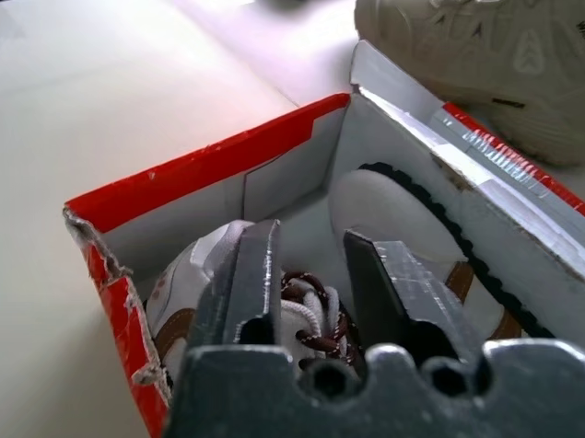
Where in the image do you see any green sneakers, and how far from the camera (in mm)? Not in view
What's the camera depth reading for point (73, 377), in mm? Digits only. 155
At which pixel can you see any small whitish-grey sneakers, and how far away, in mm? (301, 316), 133 mm
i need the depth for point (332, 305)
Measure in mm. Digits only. 149
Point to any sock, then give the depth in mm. Not visible
